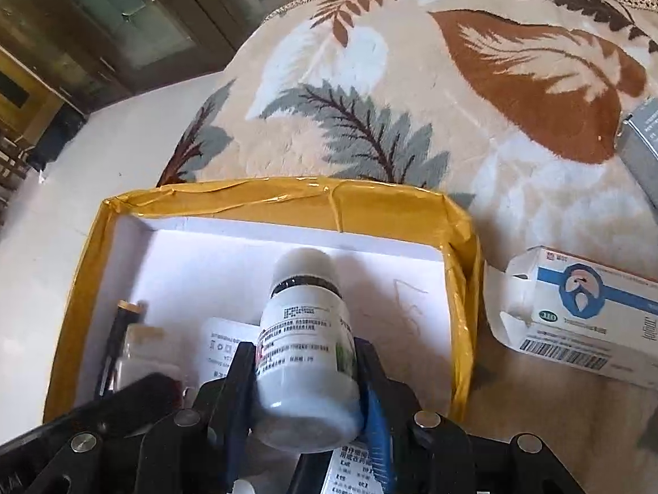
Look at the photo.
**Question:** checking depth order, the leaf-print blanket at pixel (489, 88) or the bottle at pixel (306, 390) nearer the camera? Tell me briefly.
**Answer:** the bottle

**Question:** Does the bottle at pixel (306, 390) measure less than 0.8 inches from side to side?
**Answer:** nope

